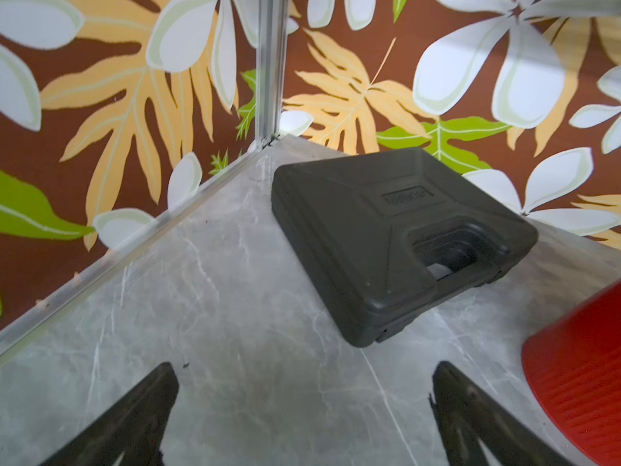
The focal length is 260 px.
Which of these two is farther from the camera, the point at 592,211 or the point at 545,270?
the point at 592,211

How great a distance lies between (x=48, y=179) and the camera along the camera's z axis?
0.215m

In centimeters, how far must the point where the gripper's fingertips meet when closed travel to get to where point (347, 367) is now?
13.2

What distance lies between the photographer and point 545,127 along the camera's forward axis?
37.3 centimetres

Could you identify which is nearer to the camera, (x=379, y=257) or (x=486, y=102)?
(x=379, y=257)

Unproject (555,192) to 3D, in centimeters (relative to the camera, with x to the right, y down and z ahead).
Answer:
(37.6, -5.9, 41.1)

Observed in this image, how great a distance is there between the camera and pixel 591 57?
1.049 ft

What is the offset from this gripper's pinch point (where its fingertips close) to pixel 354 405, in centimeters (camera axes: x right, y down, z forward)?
(3.5, 6.9, 9.9)

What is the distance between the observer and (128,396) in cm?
7.5

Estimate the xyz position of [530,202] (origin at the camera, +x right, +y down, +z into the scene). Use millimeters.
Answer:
(355, -46, 432)

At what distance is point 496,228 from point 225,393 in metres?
0.279

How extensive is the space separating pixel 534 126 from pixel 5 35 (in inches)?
21.94

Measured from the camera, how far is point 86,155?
0.236m

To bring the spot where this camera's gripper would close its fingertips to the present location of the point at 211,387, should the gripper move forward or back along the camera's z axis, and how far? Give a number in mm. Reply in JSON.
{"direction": "forward", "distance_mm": 91}

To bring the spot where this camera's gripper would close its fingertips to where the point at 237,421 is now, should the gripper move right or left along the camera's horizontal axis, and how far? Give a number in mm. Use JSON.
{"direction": "left", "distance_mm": 47}

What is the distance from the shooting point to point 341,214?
24.0cm

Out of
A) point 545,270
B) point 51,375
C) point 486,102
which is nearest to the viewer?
point 51,375

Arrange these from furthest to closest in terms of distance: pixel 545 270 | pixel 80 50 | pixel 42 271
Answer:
pixel 545 270
pixel 42 271
pixel 80 50

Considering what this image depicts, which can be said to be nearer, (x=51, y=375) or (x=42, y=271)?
(x=51, y=375)

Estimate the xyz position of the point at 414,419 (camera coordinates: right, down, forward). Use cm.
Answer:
(7.6, 12.8, 19.4)

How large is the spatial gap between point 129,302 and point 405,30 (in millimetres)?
458

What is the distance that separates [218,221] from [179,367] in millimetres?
152

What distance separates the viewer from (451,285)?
0.772ft

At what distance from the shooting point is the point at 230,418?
17.6 cm

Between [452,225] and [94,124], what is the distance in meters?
0.348

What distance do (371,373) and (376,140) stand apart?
14.68 inches

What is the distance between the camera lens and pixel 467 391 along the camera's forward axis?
8.0 cm
